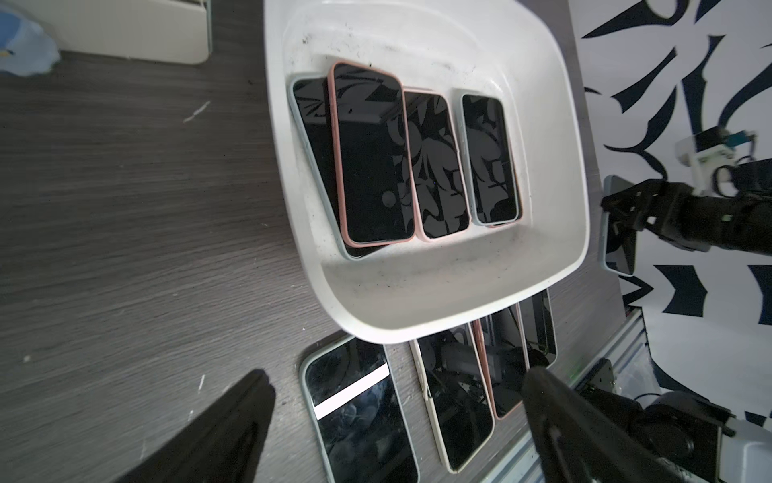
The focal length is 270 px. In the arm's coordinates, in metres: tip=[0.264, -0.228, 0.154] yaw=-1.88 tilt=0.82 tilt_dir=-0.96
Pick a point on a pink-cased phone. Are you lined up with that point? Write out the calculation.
Pink-cased phone: pixel (331, 76)
Where the gripper would land if it went straight down: (294, 327)
Offset right in the image ≈ 0.011 m
Offset up in the image ≈ 0.189 m
Image right, in the arm's axes = (cos(yaw), sin(yaw)) = (cos(-1.88), sin(-1.88)) = (-0.304, -0.953)
Image up, in the arm's axes = (-sin(yaw), cos(yaw)) = (0.953, -0.304)
Move = offset right * image right + offset up * image up = 0.011 * (-0.304, -0.953) + 0.189 * (0.953, -0.304) = (0.177, -0.068) m
Goal = tip + move = (0.264, -0.228) + (0.177, -0.068) = (0.441, -0.296) m
Distance to move = sqrt(0.177^2 + (-0.068)^2) = 0.190 m
Lined up (within 0.02 m)? 0.190 >= 0.02, so no
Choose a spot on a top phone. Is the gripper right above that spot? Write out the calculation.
Top phone: pixel (374, 173)
Where the gripper would land if it went straight down: (294, 327)
Offset right in the image ≈ 0.054 m
Offset up in the image ≈ 0.120 m
Image right, in the arm's axes = (cos(yaw), sin(yaw)) = (cos(-1.88), sin(-1.88)) = (-0.304, -0.953)
Image up, in the arm's axes = (-sin(yaw), cos(yaw)) = (0.953, -0.304)
Move = offset right * image right + offset up * image up = 0.054 * (-0.304, -0.953) + 0.120 * (0.953, -0.304) = (0.098, -0.088) m
Goal = tip + move = (0.264, -0.228) + (0.098, -0.088) = (0.362, -0.316) m
Distance to move = sqrt(0.098^2 + (-0.088)^2) = 0.132 m
Lined up (within 0.02 m)? 0.132 >= 0.02, so no
